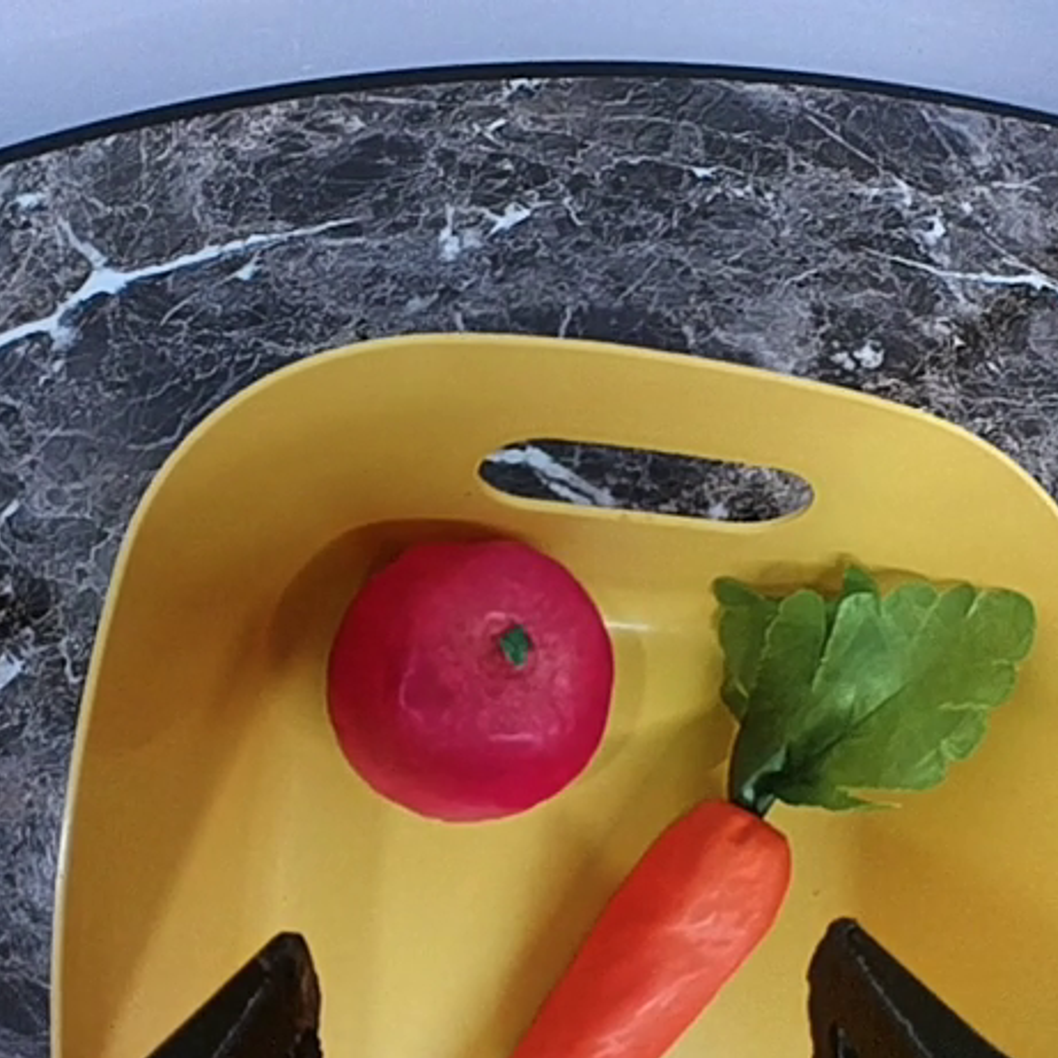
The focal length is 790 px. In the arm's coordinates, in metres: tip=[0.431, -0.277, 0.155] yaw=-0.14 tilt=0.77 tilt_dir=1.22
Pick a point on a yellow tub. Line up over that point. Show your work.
Yellow tub: pixel (180, 758)
Spot straight below the gripper: (474, 882)
Error right in the picture ≈ -0.069 m
Error up in the picture ≈ 0.029 m
Picture right, in the arm's axes = (cos(yaw), sin(yaw)) = (cos(-0.14), sin(-0.14)) = (0.990, -0.140)
Picture up, in the arm's axes = (-sin(yaw), cos(yaw)) = (0.140, 0.990)
Move = error right × picture right + error up × picture up = -0.069 × (0.990, -0.140) + 0.029 × (0.140, 0.990) = (-0.064, 0.038) m
Target = tip + move = (0.431, -0.277) + (-0.064, 0.038) = (0.367, -0.239) m
Distance to move = √((-0.064)² + 0.038²) = 0.074 m
Lined up already (within 0.02 m)? 0.074 ≥ 0.02, so no
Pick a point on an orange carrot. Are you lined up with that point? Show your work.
Orange carrot: pixel (650, 965)
Spot straight below the gripper: (474, 882)
Error right in the picture ≈ 0.042 m
Error up in the picture ≈ -0.021 m
Picture right, in the arm's axes = (cos(yaw), sin(yaw)) = (cos(-0.14), sin(-0.14)) = (0.990, -0.140)
Picture up, in the arm's axes = (-sin(yaw), cos(yaw)) = (0.140, 0.990)
Move = error right × picture right + error up × picture up = 0.042 × (0.990, -0.140) + (-0.021) × (0.140, 0.990) = (0.039, -0.027) m
Target = tip + move = (0.431, -0.277) + (0.039, -0.027) = (0.470, -0.304) m
Distance to move = √(0.039² + (-0.027)²) = 0.047 m
Lined up (within 0.02 m)? 0.047 ≥ 0.02, so no
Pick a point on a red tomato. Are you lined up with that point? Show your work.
Red tomato: pixel (471, 678)
Spot straight below the gripper: (474, 882)
Error right in the picture ≈ -0.006 m
Error up in the picture ≈ 0.051 m
Picture right, in the arm's axes = (cos(yaw), sin(yaw)) = (cos(-0.14), sin(-0.14)) = (0.990, -0.140)
Picture up, in the arm's axes = (-sin(yaw), cos(yaw)) = (0.140, 0.990)
Move = error right × picture right + error up × picture up = -0.006 × (0.990, -0.140) + 0.051 × (0.140, 0.990) = (0.001, 0.051) m
Target = tip + move = (0.431, -0.277) + (0.001, 0.051) = (0.432, -0.226) m
Distance to move = √(0.001² + 0.051²) = 0.051 m
Lined up (within 0.02 m)? 0.051 ≥ 0.02, so no
